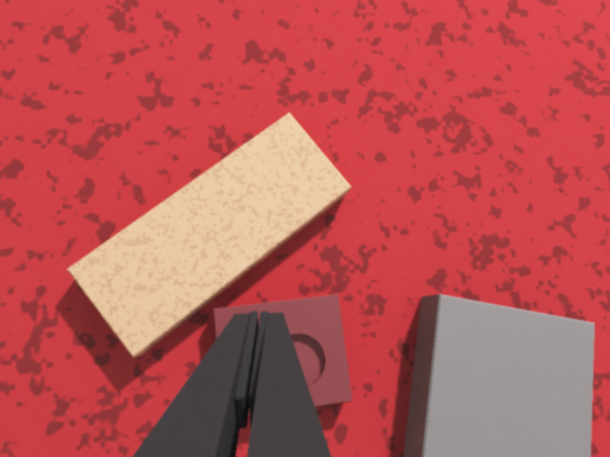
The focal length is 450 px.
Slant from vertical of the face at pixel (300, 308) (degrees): 90
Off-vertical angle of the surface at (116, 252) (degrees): 90
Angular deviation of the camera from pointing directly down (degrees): 13
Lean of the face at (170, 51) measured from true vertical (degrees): 90
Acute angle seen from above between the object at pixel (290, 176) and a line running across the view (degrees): 39
